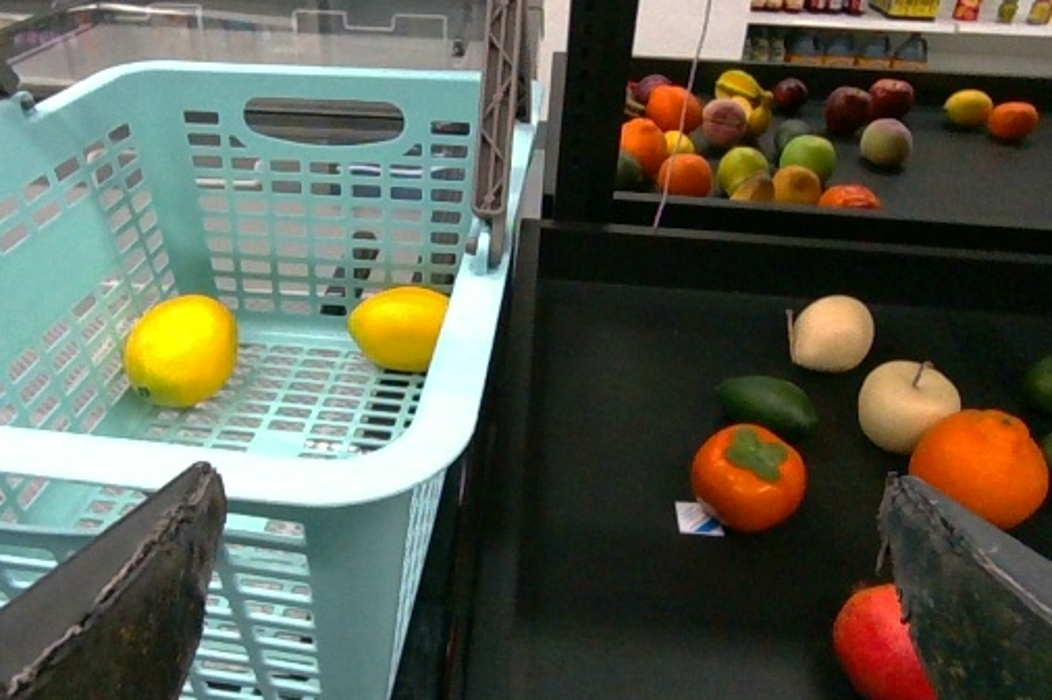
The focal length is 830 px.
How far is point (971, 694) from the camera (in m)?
0.085
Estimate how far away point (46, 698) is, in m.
0.066
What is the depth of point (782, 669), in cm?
55.6
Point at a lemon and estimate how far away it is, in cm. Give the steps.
Position in the image: (179, 356)
Edge pixels: (180, 295), (180, 406)
Span in the image = 406 - 295 = 111 px
True span ≈ 6.8 cm
Distance from the camera = focal length * true span / span in the image = 830 * 6.8 / 111 = 50.8 cm
